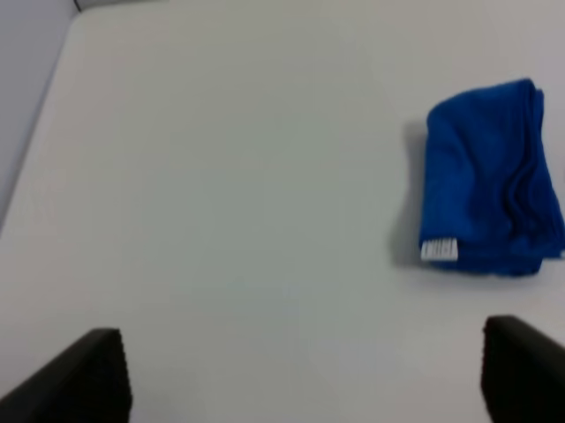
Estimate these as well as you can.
Is the blue cloth near (488, 182) at less than 20 cm from the camera?
no
How far into the scene is the spot at (168, 288), counting from the camera?
42.9 cm
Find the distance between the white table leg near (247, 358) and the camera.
not in frame
From where this photo was taken, how far away is the spot at (269, 245)?
43.5 cm
